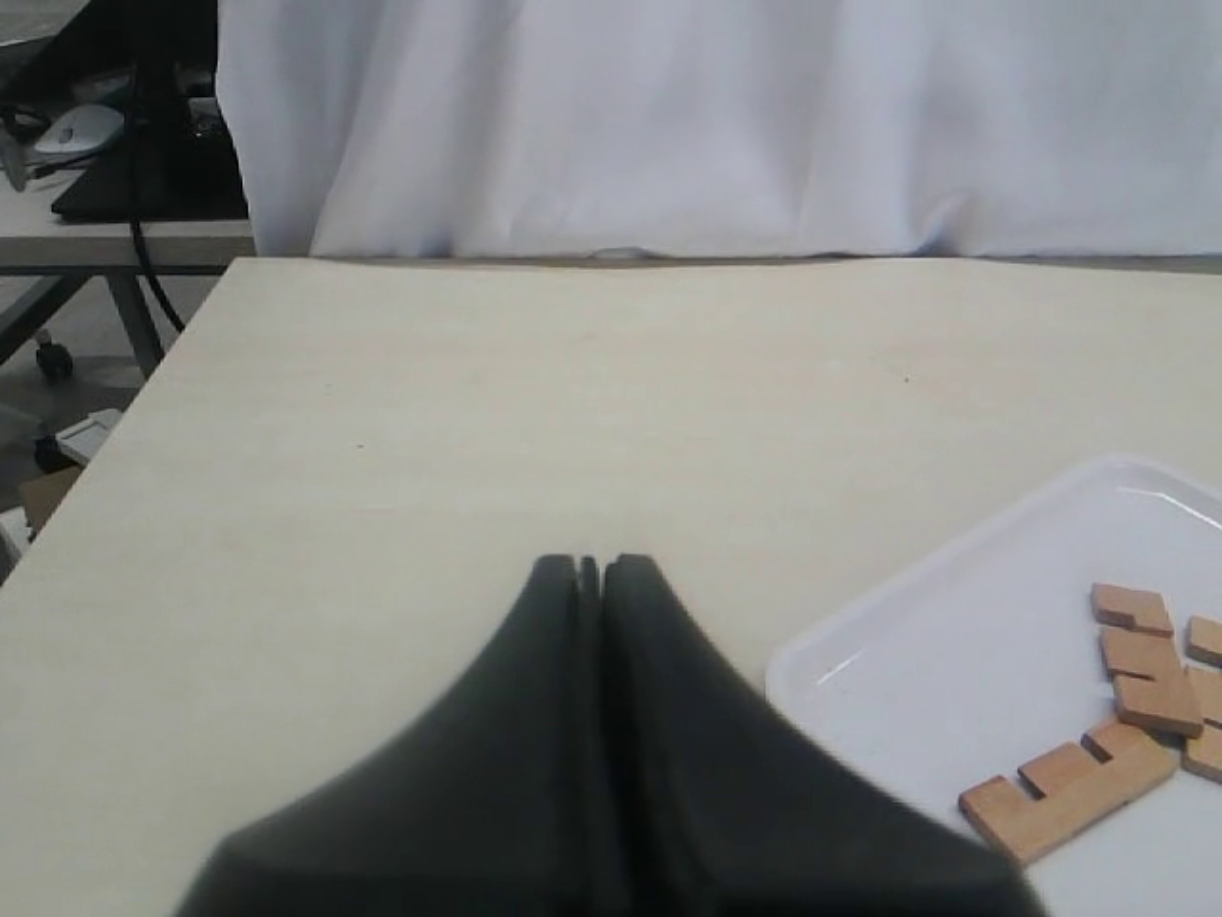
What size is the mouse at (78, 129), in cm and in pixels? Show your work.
Real size: about 5.6 cm
Opposite edges: (48, 129), (121, 129)
Apparent size = 121 - 48 = 73 px
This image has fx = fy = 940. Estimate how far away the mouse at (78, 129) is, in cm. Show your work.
Depth = focal length * real size / apparent size = 940 * 5.6 / 73 = 72.1 cm
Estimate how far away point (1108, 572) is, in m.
0.40
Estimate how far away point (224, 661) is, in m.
0.34
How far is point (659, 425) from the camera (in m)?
0.49
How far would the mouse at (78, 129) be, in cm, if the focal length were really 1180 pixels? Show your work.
Depth = focal length * real size / apparent size = 1180 * 5.6 / 73 = 90.5 cm
